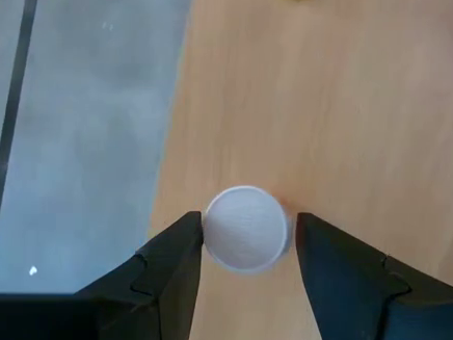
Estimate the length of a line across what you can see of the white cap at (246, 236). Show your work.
Physical span ~ 2.5 cm
Opposite edges: (246, 186), (246, 272)
Span in pixels = 272 - 186 = 86 px
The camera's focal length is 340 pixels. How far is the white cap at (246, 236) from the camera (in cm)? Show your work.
Distance from the camera = focal length * physical span / span in pixels = 340 * 2.5 / 86 = 9.9 cm
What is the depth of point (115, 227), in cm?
115.3
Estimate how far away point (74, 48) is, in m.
1.215
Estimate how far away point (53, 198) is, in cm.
121.6
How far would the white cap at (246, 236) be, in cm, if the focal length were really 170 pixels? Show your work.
Distance from the camera = focal length * physical span / span in pixels = 170 * 2.5 / 86 = 4.9 cm
